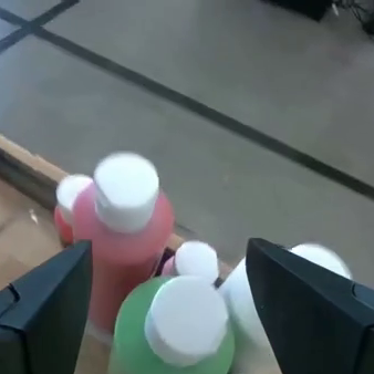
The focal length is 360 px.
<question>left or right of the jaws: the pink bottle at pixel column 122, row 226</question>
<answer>Left</answer>
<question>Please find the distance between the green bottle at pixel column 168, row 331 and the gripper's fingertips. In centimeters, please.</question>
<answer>2.8 cm</answer>
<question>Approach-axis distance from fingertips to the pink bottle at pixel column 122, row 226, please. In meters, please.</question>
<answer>0.045 m</answer>
